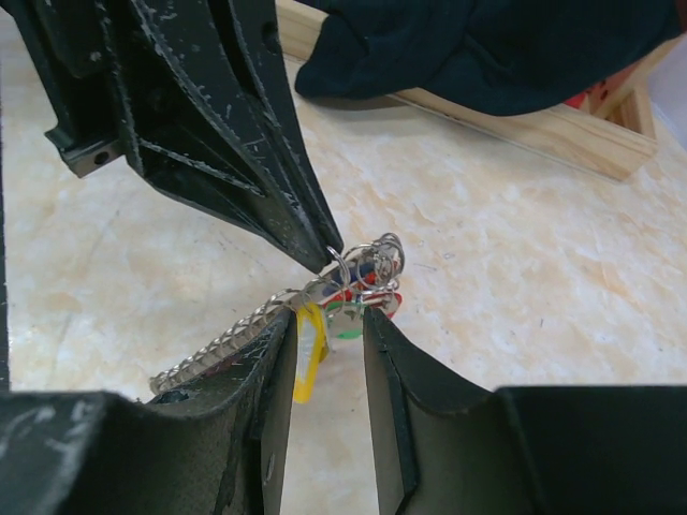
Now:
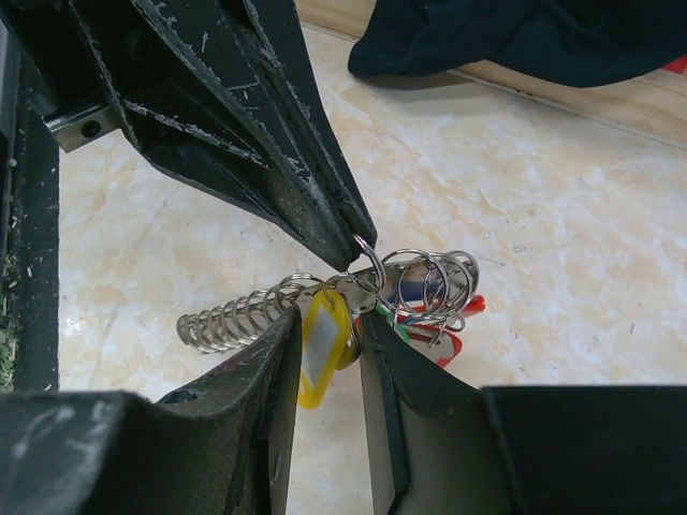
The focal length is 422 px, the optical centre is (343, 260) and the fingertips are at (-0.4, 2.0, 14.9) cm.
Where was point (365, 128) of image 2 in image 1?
[311, 145]
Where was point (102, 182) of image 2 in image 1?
[51, 191]
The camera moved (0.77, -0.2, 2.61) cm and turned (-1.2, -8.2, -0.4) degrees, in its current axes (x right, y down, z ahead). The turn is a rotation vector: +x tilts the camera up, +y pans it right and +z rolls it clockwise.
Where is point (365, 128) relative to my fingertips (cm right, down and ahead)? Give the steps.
In image 1: (311, 145)
Lens distortion: small
Corrected for the turn = (311, 145) rotated by (1.2, 8.2, 0.4) degrees = (372, 135)
Disparity in x = 372 - 365 = 7 px, too small to triangulate
Depth: about 35.1 cm
Right of the camera = (x - centre x) * depth / focal length = (365 - 343) * 35.1 / 422 = 1.8 cm
Down from the camera = (y - centre y) * depth / focal length = (128 - 260) * 35.1 / 422 = -11.0 cm
Offset = (right, down, depth) - fingertips = (1.8, -11.0, 35.1) - (-0.4, 2.0, 14.9) = (2.2, -13.0, 20.2) cm
Would the fingertips close on that exact spot? no
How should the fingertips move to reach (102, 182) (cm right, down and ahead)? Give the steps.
In image 1: (51, 191)
Lens distortion: small
Corrected for the turn = (51, 191) rotated by (1.2, 8.2, 0.4) degrees = (132, 186)
Disparity in x = 132 - 102 = 30 px
Pixels from centre = 132 - 343 = -211 px
Depth = (focal length * move right - pixels from centre * move ahead) / disparity = (422 * 0.77 - (-211) * 2.61) / 30 = (324.94 - (-550.71)) / 30 = 875.65 / 30 = 29.2 cm
Right of the camera: about -16.9 cm
Down from the camera: about -5.5 cm
Offset = (right, down, depth) - fingertips = (-16.9, -5.5, 29.2) - (-0.4, 2.0, 14.9) = (-16.5, -7.5, 14.3) cm
Would the fingertips close on that exact spot? no
